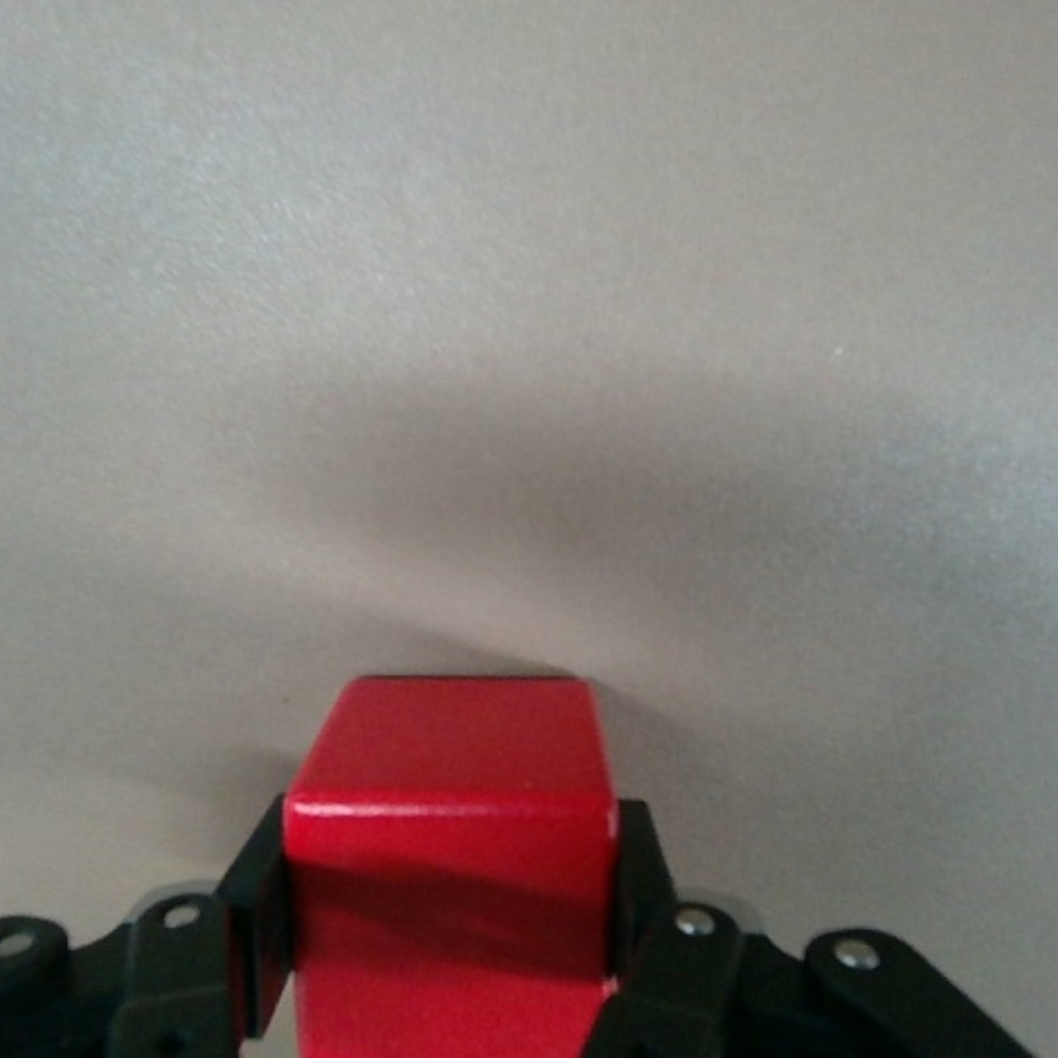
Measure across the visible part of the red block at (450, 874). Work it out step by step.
Physical size ≈ 4.7 cm
Endpoints: (290, 871), (610, 877)
Size in the image = √((610 - 290)² + (877 - 871)²) = 320 px
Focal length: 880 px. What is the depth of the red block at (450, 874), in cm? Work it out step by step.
Depth = focal length × physical size / size in the image = 880 × 4.7 / 320 = 12.9 cm
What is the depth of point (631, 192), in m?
0.152
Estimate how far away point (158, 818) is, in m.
0.178
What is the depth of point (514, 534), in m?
0.165
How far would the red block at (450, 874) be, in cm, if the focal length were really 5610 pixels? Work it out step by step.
Depth = focal length × physical size / size in the image = 5610 × 4.7 / 320 = 82.4 cm
